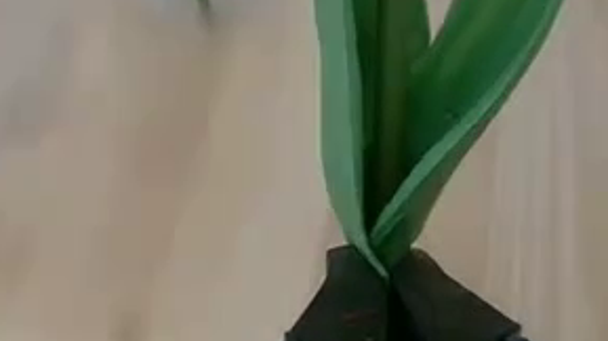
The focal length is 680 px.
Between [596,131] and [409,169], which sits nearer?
[409,169]

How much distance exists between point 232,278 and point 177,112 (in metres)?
0.064

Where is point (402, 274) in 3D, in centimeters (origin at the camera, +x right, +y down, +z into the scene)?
(1.4, 1.4, 9.5)

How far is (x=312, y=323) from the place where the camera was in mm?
79

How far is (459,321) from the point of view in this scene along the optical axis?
0.258 ft

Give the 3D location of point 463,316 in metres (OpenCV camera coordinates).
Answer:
(0.019, 0.017, 0.080)

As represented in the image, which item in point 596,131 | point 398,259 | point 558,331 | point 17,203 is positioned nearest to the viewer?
point 398,259

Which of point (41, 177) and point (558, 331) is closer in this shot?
point (558, 331)

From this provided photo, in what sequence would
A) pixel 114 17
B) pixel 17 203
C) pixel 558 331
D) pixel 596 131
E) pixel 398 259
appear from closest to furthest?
pixel 398 259, pixel 558 331, pixel 596 131, pixel 17 203, pixel 114 17

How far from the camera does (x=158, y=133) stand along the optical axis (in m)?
0.229

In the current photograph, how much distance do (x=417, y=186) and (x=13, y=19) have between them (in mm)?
220

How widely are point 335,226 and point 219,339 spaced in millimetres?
46

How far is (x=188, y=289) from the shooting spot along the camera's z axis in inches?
7.89

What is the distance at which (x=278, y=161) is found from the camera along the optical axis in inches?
8.37

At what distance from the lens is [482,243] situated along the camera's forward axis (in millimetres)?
186

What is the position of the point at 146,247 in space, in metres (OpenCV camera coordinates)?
(-0.048, 0.024, 0.210)

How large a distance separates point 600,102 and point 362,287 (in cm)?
13.7

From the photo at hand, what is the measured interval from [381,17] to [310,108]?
0.119 meters

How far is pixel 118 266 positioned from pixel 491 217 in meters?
0.112

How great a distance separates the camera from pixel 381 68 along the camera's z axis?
0.102 meters

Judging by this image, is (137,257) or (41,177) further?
(41,177)

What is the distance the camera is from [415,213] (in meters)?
0.109

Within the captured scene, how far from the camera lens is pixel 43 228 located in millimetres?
223
